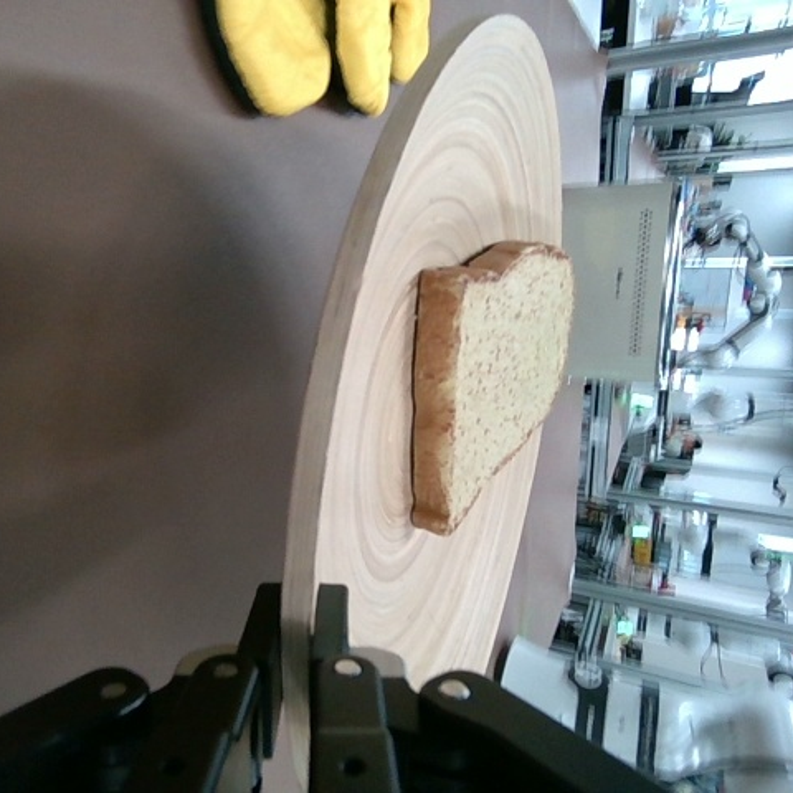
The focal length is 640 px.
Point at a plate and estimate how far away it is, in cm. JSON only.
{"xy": [453, 184], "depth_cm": 23.2}
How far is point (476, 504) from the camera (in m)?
0.328
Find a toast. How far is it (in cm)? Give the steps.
Location: (494, 372)
Edge pixels: (481, 491), (498, 243)
Apparent size = sqrt((498 - 481)^2 + (491 - 243)^2) = 249 px
Actual size: about 11.1 cm
Depth = focal length * actual size / apparent size = 640 * 11.1 / 249 = 28.5 cm
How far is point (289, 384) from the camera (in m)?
0.363
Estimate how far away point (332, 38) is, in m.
0.342
